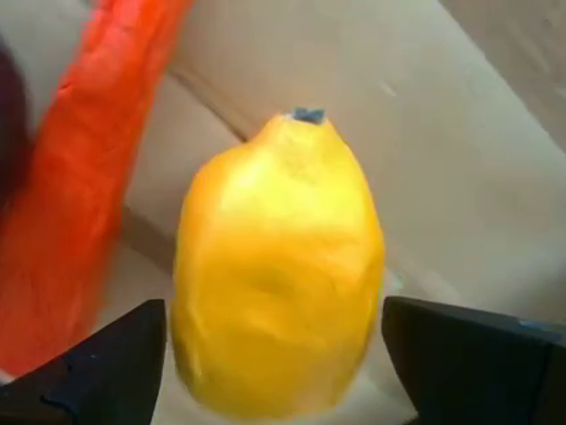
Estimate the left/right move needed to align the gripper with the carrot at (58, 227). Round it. 5 centimetres to the left to line up with the carrot at (58, 227).
